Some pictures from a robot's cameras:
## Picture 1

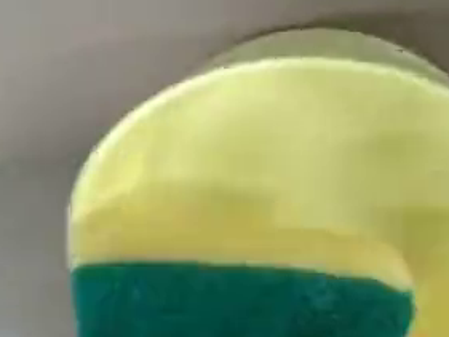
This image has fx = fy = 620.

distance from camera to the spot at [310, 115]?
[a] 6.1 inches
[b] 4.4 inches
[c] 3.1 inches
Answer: a
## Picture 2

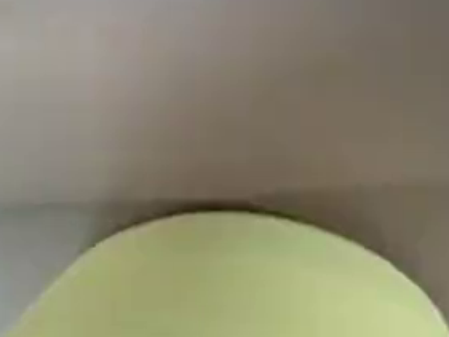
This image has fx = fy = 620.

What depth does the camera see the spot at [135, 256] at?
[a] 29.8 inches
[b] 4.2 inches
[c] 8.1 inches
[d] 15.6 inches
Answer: b
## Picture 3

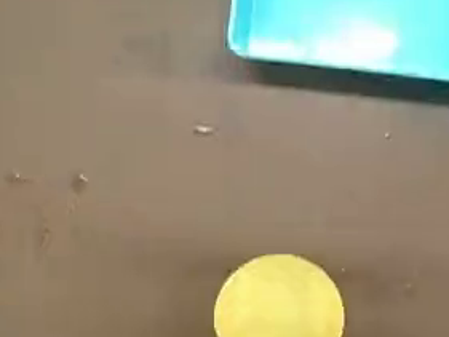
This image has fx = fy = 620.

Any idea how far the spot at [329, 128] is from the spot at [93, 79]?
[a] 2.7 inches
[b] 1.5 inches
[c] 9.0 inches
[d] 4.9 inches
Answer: c
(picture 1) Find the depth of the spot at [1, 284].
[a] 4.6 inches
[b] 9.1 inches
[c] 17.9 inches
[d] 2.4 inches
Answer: b
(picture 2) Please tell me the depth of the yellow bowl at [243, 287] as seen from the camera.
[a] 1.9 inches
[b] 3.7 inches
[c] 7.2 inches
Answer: b
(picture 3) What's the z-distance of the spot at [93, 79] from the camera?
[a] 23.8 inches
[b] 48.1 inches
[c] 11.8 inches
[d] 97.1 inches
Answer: a
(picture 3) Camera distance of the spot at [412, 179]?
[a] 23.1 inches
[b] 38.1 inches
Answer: a
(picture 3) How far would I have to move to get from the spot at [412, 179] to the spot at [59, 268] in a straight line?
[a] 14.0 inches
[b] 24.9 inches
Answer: a
